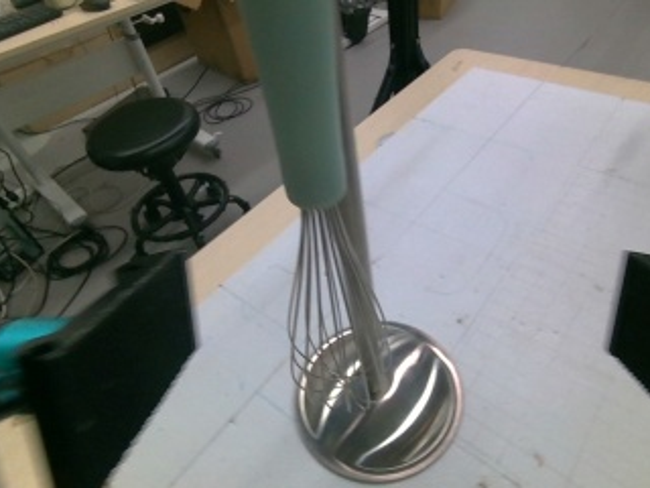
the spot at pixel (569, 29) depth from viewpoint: 2.13 m
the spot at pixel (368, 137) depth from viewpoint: 0.68 m
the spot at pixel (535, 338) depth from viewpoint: 0.40 m
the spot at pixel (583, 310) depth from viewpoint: 0.41 m
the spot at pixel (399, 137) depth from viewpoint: 0.66 m
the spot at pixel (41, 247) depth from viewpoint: 1.57 m
